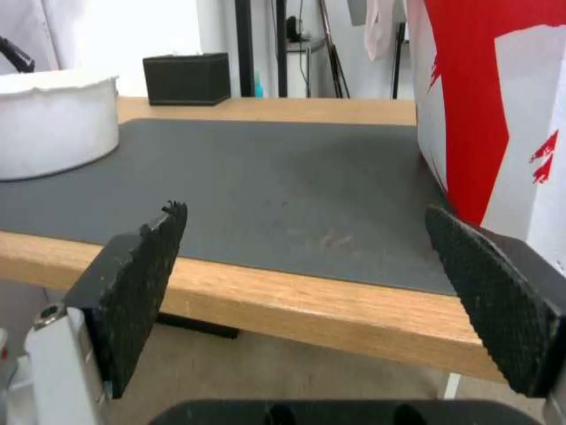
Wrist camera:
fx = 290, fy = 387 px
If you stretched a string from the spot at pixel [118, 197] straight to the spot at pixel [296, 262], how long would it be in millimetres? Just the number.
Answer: 246
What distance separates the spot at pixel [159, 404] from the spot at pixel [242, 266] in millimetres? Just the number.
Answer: 1059
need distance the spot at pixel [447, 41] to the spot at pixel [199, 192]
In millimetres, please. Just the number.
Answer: 283
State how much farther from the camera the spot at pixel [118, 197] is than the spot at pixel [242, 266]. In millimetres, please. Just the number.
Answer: 103
